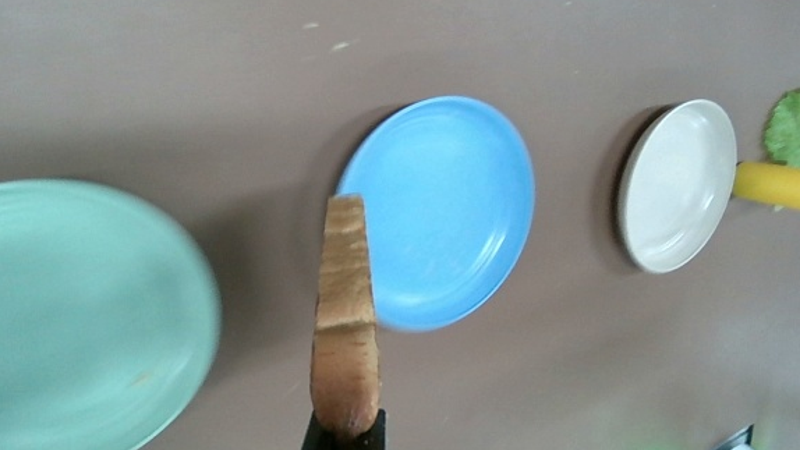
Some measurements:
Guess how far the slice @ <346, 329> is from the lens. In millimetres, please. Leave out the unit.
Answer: 144
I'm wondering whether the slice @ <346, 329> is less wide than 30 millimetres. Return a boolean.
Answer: True
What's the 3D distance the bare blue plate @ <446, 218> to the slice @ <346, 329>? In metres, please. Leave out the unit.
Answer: 0.34
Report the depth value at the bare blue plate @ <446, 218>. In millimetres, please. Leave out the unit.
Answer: 473
